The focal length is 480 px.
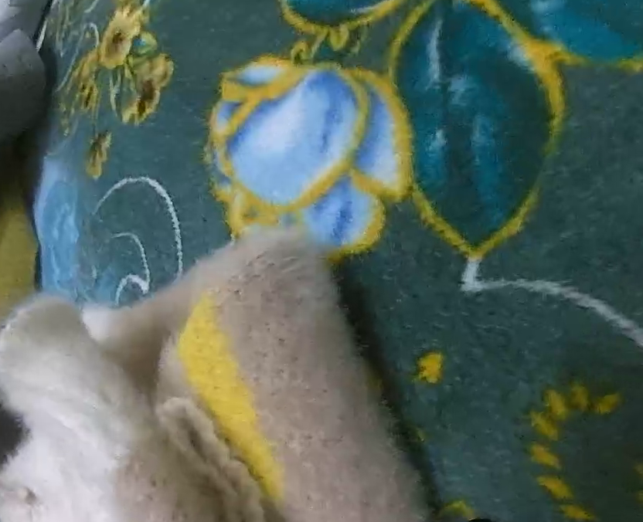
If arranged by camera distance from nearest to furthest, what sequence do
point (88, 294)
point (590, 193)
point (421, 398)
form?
1. point (590, 193)
2. point (421, 398)
3. point (88, 294)

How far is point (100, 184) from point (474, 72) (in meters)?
0.195

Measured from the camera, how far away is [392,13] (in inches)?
4.57

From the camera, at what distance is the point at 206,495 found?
0.097 meters

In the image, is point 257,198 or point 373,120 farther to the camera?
point 257,198

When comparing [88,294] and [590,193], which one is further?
[88,294]

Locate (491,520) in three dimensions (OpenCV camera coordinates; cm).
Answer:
(4.2, 5.9, 9.5)

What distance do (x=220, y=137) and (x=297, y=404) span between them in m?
0.103

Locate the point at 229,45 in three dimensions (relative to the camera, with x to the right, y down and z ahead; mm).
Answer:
(-32, -81, 160)

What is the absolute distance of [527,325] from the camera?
0.308 ft

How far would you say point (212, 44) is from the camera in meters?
0.166

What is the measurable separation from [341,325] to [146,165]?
0.425 ft

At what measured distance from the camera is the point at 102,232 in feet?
0.743

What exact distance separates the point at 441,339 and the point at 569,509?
50 millimetres

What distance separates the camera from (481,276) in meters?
0.101

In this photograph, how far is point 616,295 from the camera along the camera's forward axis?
0.267 feet

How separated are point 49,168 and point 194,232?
0.184 meters

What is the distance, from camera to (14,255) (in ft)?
0.956

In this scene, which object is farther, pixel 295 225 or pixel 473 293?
pixel 295 225

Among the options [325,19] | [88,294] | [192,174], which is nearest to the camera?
[325,19]

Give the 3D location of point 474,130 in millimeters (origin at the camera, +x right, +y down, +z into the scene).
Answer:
(34, -31, 102)

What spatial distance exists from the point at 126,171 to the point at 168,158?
0.038 meters

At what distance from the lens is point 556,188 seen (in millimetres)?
90
